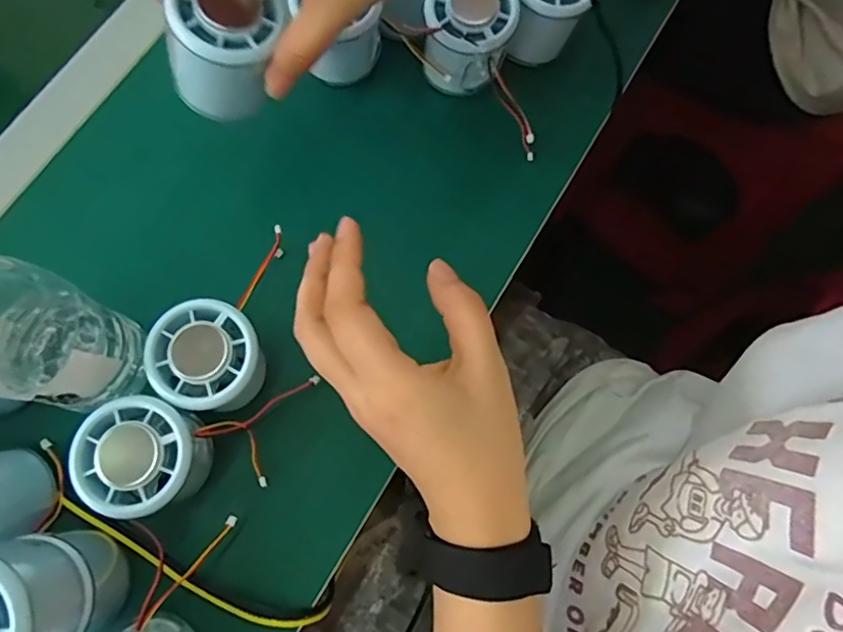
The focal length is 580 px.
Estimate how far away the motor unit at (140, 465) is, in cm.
30.3
